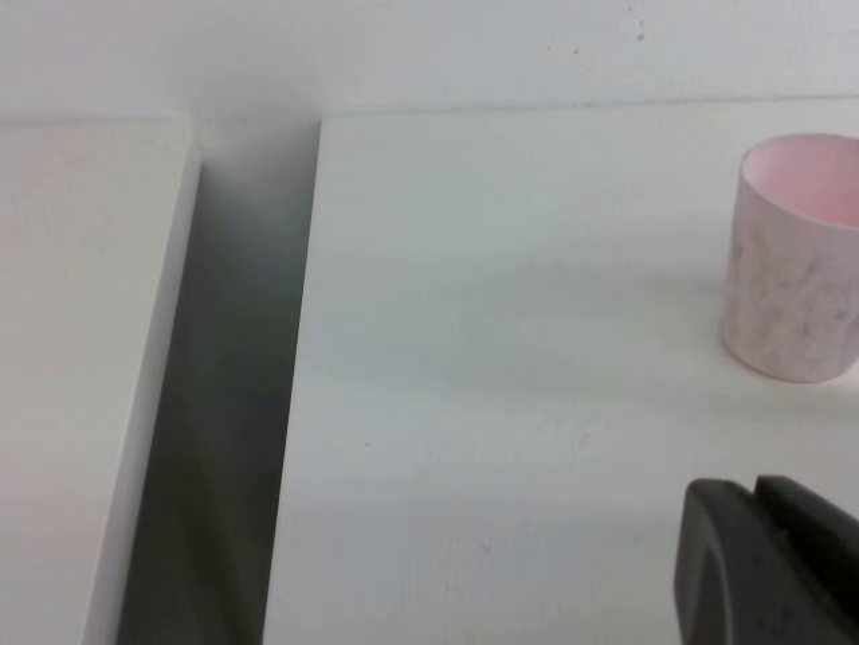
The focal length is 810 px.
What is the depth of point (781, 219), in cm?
30.3
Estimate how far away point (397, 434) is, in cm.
33.2
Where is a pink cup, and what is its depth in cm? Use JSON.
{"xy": [795, 255], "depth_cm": 30.7}
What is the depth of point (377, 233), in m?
0.45
